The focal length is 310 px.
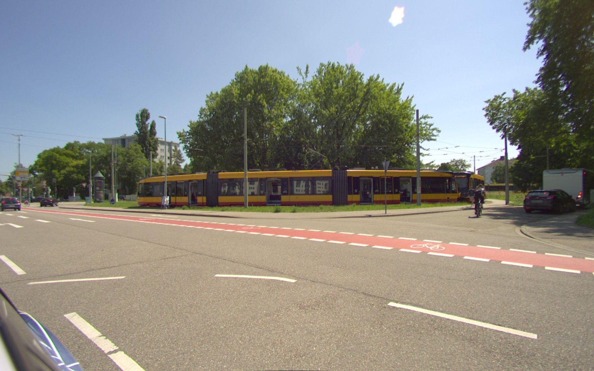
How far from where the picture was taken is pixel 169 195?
32.9m

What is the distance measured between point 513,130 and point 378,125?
48.5 feet

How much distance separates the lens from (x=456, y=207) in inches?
1030

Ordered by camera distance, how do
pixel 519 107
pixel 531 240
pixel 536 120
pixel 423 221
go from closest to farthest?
pixel 531 240 → pixel 423 221 → pixel 536 120 → pixel 519 107

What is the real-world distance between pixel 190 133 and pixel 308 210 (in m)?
30.8

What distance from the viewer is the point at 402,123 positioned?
41.2 meters

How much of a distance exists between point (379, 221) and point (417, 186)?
459 inches

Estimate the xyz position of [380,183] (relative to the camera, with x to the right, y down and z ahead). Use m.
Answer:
(7.91, -0.12, 27.66)

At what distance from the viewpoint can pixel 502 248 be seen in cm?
762

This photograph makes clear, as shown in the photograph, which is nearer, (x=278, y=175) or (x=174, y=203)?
(x=278, y=175)

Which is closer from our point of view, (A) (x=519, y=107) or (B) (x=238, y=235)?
(B) (x=238, y=235)

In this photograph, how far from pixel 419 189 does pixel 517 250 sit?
1817 centimetres

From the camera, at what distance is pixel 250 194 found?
3009 cm

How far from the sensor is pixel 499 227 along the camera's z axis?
12.2 metres

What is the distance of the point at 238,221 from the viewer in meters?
17.0

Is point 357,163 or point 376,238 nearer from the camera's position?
point 376,238

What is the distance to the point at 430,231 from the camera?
10893 millimetres

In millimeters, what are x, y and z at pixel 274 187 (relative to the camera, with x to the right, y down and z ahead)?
(-1733, 267, 29769)

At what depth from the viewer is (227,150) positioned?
4322 centimetres

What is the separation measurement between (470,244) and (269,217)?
1232 centimetres

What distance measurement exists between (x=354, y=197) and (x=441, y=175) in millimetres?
9659

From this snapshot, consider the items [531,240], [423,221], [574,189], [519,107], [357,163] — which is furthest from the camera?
[357,163]

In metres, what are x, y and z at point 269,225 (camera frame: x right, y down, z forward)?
(-1.03, 1.82, 13.90)
